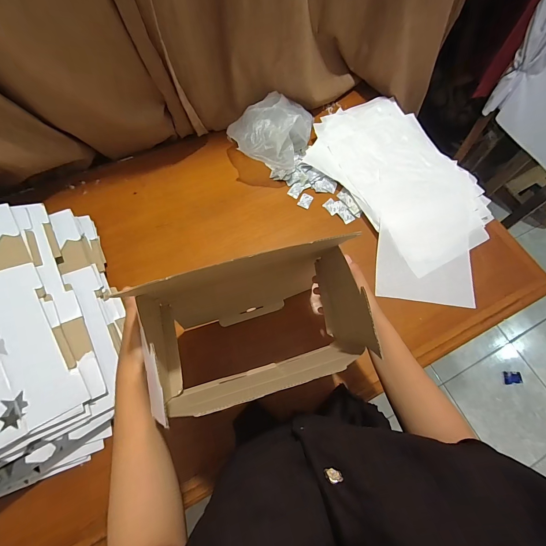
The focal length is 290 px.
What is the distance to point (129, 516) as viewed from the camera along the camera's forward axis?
319 mm

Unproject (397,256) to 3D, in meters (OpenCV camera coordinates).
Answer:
(0.279, -0.039, 0.637)

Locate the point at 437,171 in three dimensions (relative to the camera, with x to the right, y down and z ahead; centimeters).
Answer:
(41.8, -25.7, 70.9)

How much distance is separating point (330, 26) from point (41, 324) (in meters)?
0.882

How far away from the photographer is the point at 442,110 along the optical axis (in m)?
1.554

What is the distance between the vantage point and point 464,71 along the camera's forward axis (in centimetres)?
134.1

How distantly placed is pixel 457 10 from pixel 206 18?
2.167 ft

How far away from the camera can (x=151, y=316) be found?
17.51 inches

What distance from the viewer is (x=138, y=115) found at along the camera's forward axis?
651mm

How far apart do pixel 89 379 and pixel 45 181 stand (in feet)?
1.719

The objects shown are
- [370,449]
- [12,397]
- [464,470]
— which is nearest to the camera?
[464,470]

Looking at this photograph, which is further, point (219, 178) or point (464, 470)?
point (219, 178)

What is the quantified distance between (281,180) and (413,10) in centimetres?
44.0

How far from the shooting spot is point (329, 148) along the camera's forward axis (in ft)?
2.370

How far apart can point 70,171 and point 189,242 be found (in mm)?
383

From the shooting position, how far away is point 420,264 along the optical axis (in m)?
0.645

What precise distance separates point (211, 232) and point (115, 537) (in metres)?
0.512

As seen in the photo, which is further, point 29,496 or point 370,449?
point 29,496

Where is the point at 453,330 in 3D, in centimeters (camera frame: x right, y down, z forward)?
(36.9, 11.6, 57.9)

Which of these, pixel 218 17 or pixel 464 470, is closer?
pixel 464 470

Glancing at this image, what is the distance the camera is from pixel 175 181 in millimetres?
742

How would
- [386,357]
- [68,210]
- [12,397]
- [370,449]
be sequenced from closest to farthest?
[370,449], [386,357], [12,397], [68,210]

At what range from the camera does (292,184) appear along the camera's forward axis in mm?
725
